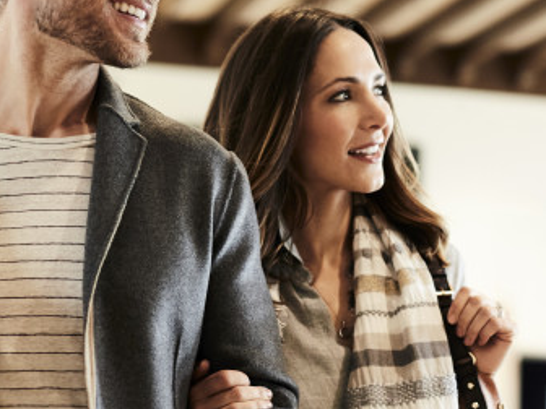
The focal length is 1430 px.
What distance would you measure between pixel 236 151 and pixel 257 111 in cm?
7

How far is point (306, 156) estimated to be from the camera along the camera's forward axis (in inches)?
89.6

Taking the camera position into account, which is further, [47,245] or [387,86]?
[387,86]

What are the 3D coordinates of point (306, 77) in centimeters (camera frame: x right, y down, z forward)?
(5, -20, 230)

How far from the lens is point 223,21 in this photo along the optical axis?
1195 centimetres

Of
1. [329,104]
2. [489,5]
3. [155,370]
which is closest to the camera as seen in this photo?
[155,370]

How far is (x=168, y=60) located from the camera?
12221 millimetres

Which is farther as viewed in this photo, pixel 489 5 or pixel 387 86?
pixel 489 5

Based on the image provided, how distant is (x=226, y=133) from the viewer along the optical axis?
2340 mm

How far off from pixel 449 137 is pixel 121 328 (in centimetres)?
1154

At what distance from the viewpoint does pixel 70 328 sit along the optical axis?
155cm

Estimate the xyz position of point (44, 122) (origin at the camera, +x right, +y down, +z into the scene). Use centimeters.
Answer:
(-27, -10, 171)

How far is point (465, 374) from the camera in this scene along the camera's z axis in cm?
210

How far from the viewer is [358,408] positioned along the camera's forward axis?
2.07 m

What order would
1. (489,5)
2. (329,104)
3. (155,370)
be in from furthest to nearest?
(489,5) > (329,104) > (155,370)

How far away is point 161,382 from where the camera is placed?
1.55 metres

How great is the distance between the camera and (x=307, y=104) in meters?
2.29

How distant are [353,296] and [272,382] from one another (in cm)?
60

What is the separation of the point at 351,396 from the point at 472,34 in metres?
10.6

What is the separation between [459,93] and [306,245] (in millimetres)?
10844

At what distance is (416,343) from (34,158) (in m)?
0.70

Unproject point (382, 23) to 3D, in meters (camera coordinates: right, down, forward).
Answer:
(0.92, -1.52, 11.99)
